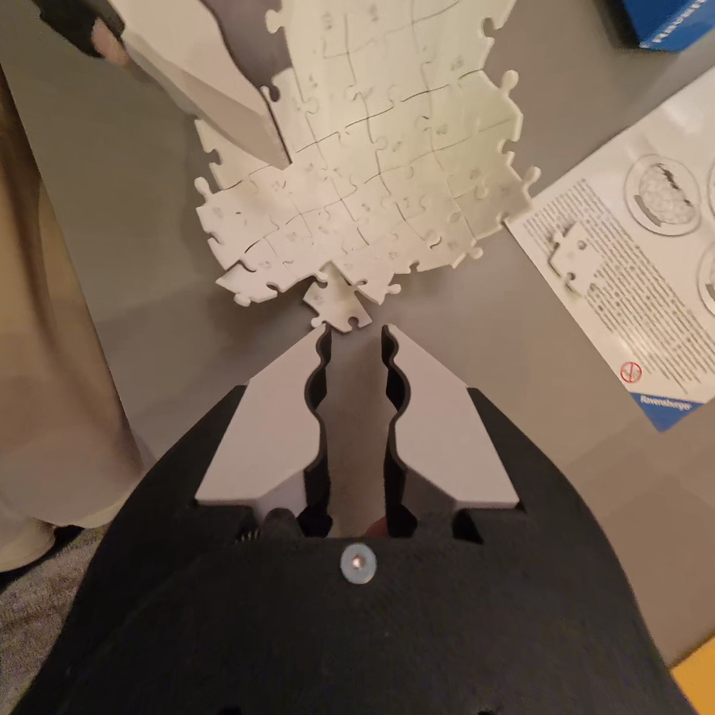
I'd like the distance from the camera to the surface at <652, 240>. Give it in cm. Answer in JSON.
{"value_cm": 17.2}
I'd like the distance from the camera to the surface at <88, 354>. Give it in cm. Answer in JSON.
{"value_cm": 16.0}
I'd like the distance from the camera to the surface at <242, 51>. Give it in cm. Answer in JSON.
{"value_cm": 16.4}
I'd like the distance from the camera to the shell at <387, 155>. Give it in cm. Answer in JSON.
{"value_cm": 14.7}
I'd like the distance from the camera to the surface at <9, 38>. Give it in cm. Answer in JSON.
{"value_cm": 15.6}
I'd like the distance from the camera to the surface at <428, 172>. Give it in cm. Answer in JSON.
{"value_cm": 14.4}
